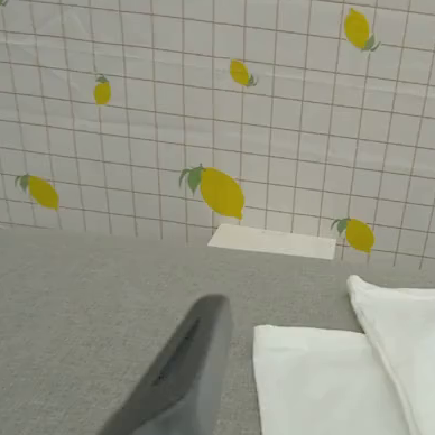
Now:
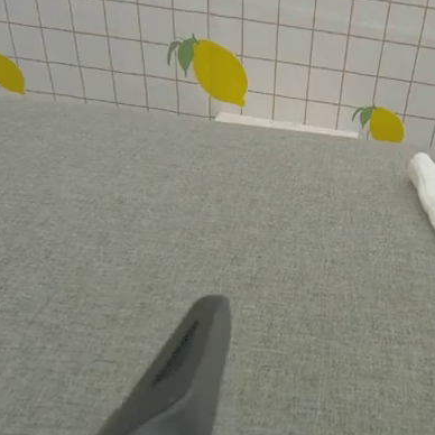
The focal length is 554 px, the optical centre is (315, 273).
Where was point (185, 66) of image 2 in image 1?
[193, 188]
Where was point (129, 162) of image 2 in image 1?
[164, 282]
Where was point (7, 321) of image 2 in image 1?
[102, 382]
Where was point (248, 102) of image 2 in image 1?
[245, 215]
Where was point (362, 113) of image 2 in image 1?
[339, 223]
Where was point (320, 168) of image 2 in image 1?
[290, 284]
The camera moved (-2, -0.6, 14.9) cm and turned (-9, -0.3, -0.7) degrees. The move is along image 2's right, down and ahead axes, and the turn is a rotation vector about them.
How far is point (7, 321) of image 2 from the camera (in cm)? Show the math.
Same point in image 1: (102, 382)
Lens distortion: small
Corrected for the turn = (102, 382) rotated by (9, 0.3, 0.7) degrees = (108, 291)
Shift in x = 108 − 7 = 101 px
Pixels from centre = 108 − 315 = -207 px
Depth = (focal length × move right − pixels from centre × move ahead) ÷ shift = (554 × (-2) − (-207) × 14.9) ÷ 101 = (-1108 − (-3084.3)) ÷ 101 = 1976.3 ÷ 101 = 19.6 cm
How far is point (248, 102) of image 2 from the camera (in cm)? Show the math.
Same point in image 1: (245, 215)
Lens distortion: small
Corrected for the turn = (245, 215) rotated by (9, 0.3, 0.7) degrees = (247, 124)
Shift in y = 124 − 102 = 22 px
Pixels from centre = 124 − 273 = -149 px
Depth = (focal length × move down − pixels from centre × move ahead) ÷ shift = (554 × (-0.6) − (-149) × 14.9) ÷ 22 = (-332.4 − (-2220.1)) ÷ 22 = 1887.7 ÷ 22 = 85.8 cm
